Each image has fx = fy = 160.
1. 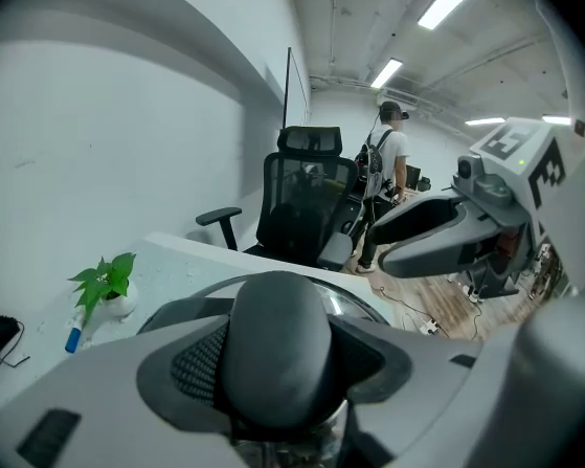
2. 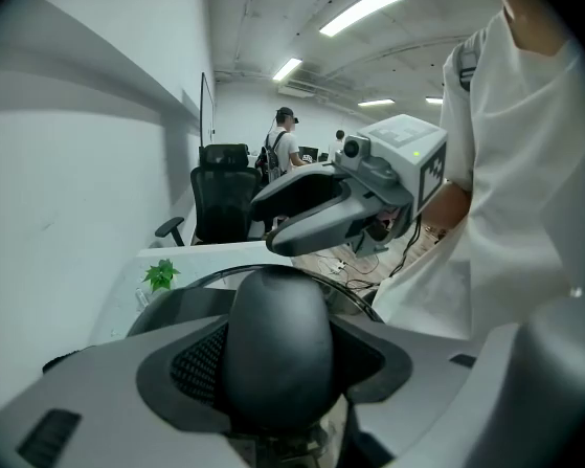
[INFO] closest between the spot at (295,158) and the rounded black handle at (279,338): The rounded black handle at (279,338)
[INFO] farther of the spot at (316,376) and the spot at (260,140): The spot at (260,140)
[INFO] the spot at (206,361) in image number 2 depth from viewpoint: 0.067 metres
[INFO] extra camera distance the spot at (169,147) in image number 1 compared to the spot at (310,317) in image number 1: 0.346 metres
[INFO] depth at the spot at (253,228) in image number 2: 0.844 metres
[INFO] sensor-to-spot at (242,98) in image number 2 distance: 3.407 metres
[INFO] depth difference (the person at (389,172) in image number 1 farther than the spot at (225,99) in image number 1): 0.408 metres
